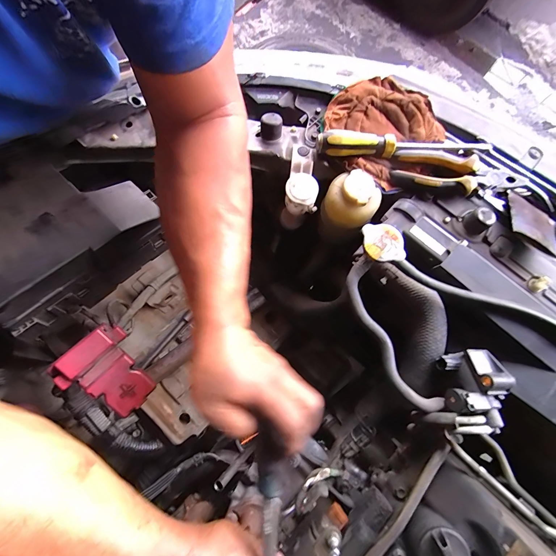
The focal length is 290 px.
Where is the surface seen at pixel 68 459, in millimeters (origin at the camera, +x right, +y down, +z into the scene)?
(-166, 144, 229)

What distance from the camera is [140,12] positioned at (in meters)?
0.186

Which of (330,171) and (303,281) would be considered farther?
(303,281)

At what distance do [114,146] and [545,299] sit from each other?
603mm

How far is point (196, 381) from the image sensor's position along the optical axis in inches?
9.90

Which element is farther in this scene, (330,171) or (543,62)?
(543,62)

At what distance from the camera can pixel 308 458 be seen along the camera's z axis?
41.1 cm

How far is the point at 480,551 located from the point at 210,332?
33.6 cm

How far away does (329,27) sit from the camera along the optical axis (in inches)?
72.33

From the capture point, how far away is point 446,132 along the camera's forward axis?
41.2 cm

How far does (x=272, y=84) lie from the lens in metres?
0.419

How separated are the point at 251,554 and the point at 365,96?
563mm

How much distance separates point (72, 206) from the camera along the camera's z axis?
345mm

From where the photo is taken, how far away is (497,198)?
407mm

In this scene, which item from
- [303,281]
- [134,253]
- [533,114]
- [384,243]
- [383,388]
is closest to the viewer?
[384,243]

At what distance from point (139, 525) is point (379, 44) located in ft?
7.765

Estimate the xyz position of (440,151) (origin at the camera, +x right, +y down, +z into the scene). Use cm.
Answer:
(22.7, -17.7, 40.4)

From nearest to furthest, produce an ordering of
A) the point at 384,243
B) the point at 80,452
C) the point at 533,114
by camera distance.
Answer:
1. the point at 80,452
2. the point at 384,243
3. the point at 533,114

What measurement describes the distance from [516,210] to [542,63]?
231.4 cm

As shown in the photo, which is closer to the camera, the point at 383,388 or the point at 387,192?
the point at 387,192

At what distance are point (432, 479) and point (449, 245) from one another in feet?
0.893

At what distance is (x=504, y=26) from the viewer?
1.760 metres

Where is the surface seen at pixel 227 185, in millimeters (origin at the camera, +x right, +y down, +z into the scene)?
(-48, -88, 275)
